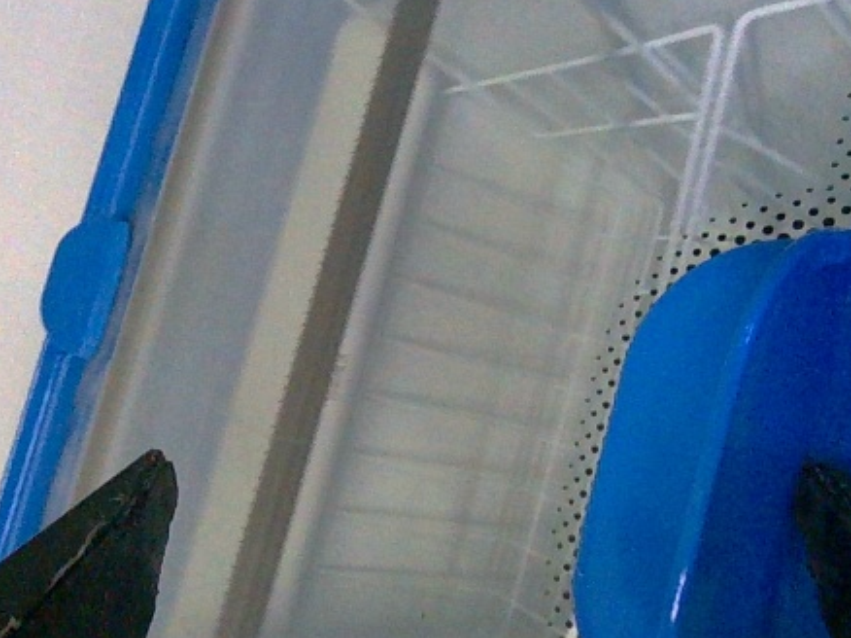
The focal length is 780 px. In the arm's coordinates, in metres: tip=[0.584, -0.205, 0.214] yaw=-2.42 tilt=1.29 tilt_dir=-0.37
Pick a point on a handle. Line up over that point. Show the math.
Handle: at (764, 489)
Going straight down, the gripper lands at: (569, 508)
Offset right in the image ~ 0.024 m
Offset up in the image ~ -0.001 m
Image right, in the arm's axes = (cos(yaw), sin(yaw)) = (cos(-2.42), sin(-2.42)) = (-0.751, -0.661)
Image up, in the arm's axes = (-sin(yaw), cos(yaw)) = (0.661, -0.751)
Move = offset right * image right + offset up * image up = 0.024 * (-0.751, -0.661) + (-0.001) * (0.661, -0.751) = (-0.019, -0.015) m
Target = tip + move = (0.584, -0.205) + (-0.019, -0.015) = (0.565, -0.220) m
Distance to move = sqrt((-0.019)**2 + (-0.015)**2) = 0.024 m
Already lined up (within 0.02 m)? 0.024 >= 0.02, so no
